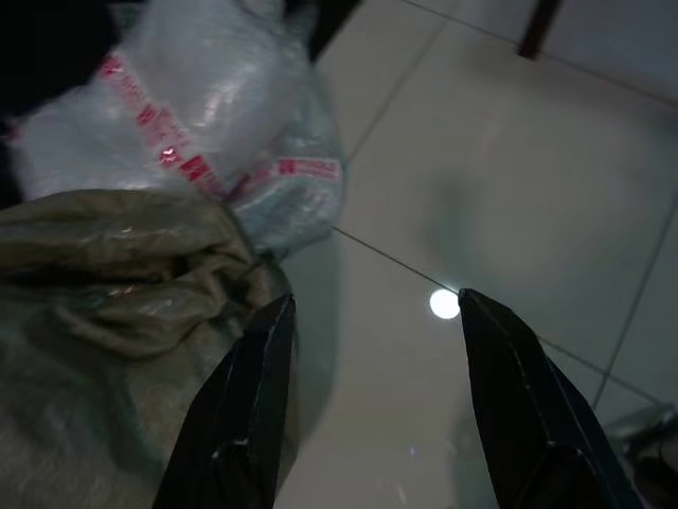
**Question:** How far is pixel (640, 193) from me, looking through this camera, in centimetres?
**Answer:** 81

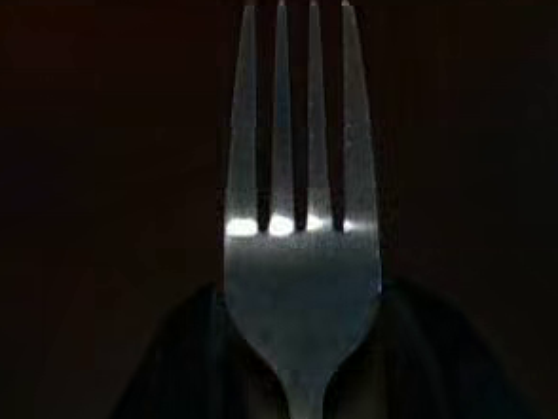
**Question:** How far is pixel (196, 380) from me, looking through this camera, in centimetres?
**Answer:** 8

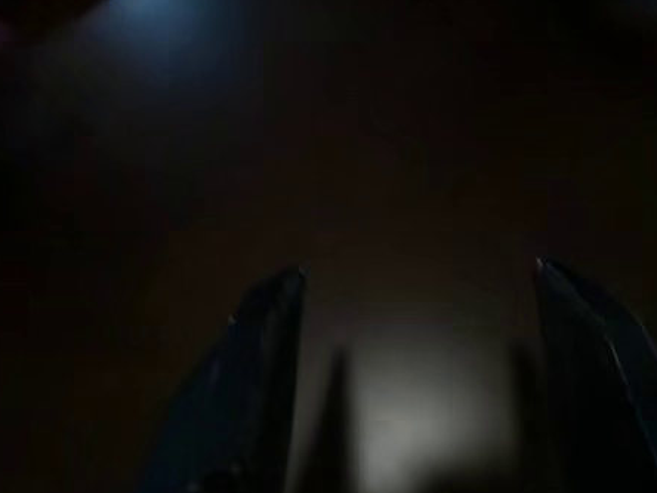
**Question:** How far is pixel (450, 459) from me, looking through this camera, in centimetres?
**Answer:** 14

